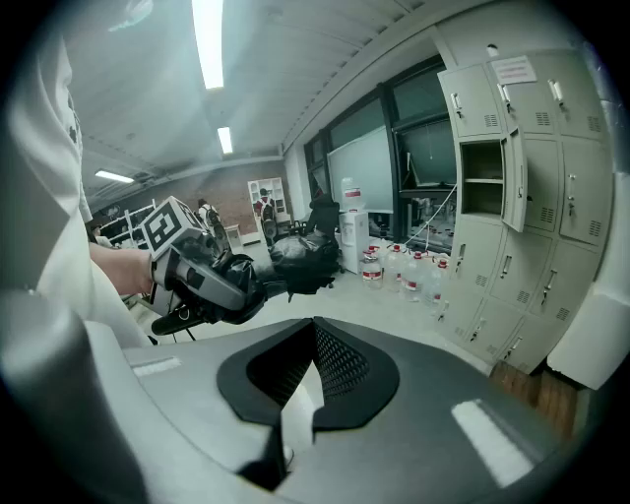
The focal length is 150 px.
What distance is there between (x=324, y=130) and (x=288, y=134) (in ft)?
3.57

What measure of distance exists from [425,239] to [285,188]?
388.6cm

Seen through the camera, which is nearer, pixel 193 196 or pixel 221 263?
pixel 221 263

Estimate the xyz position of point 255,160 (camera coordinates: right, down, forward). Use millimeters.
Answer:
(-1706, -2439, 3696)

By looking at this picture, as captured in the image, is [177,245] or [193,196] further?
[193,196]

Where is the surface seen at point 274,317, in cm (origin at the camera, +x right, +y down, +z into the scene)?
(-43.9, 74.0, 145.0)

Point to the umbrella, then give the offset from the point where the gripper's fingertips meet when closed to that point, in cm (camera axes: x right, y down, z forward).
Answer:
(305, 261), offset (-0.7, -3.4, 9.1)

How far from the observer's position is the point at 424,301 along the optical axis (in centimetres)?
120.3

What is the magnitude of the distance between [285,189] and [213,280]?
180.88 inches

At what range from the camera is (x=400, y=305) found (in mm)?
1336

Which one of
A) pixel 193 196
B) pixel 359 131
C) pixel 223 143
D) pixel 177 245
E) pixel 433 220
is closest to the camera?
pixel 177 245

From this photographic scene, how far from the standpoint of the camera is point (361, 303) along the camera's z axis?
1487 mm

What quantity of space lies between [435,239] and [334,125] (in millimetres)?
2759

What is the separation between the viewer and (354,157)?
2266 millimetres

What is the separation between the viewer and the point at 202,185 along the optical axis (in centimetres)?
322.4

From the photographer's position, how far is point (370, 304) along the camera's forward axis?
1447 mm

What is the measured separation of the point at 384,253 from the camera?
5.228 feet

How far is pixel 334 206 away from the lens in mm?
1855
